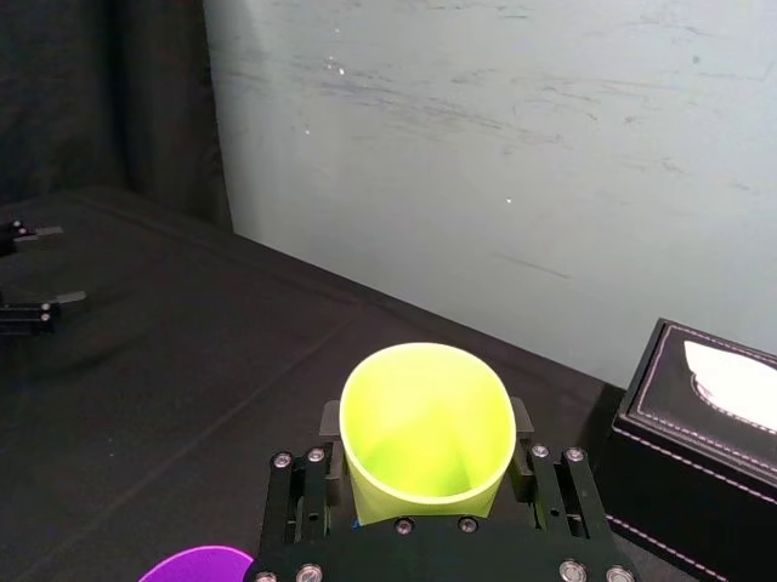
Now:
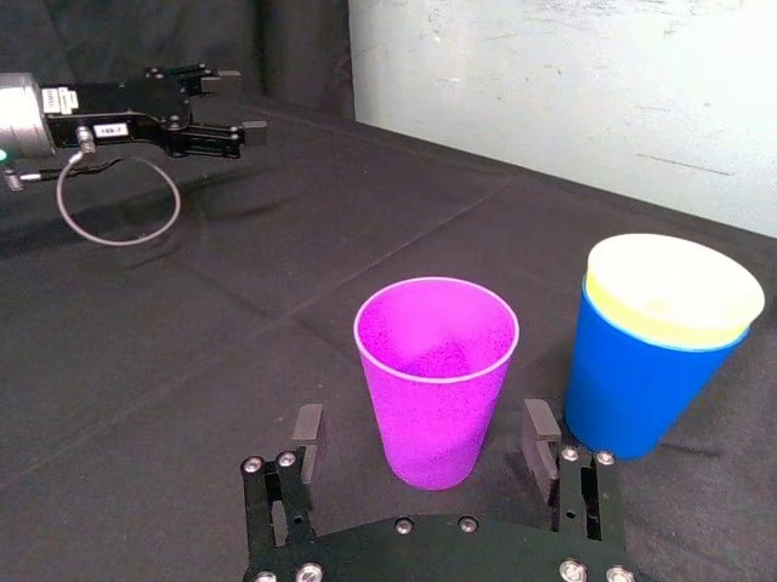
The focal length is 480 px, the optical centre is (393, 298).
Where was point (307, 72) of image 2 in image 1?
[175, 161]
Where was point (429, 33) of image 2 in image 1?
[300, 126]
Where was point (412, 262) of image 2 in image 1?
[246, 428]
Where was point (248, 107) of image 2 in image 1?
[106, 206]
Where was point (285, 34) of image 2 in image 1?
[148, 126]
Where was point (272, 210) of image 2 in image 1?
[108, 360]
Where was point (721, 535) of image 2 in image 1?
out of view
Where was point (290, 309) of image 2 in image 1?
[106, 508]
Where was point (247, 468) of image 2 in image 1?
on the gripper
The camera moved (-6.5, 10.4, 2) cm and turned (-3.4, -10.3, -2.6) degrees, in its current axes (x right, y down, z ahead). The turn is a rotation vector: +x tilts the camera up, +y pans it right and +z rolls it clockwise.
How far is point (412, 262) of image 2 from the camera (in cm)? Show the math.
Match in image 1: (246, 428)
Lens distortion: small
Corrected for the turn = (246, 428) rotated by (3.4, 10.3, 2.6) degrees = (333, 389)
Shift in y = 389 - 262 = 127 px
Pixels from centre = 389 - 298 = 91 px
Depth = (focal length · move down - pixels from centre · move ahead) / shift = (480 · 10.4 - 91 · 2) / 127 = (4992 - 182) / 127 = 4810 / 127 = 37.9 cm
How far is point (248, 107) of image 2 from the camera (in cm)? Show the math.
Match in image 1: (106, 206)
Lens distortion: small
Corrected for the turn = (106, 206) rotated by (3.4, 10.3, 2.6) degrees = (215, 175)
Shift in y = 175 - 107 = 68 px
Pixels from centre = 175 - 298 = -123 px
Depth = (focal length · move down - pixels from centre · move ahead) / shift = (480 · 10.4 - (-123) · 2) / 68 = (4992 - (-246)) / 68 = 5238 / 68 = 77.0 cm
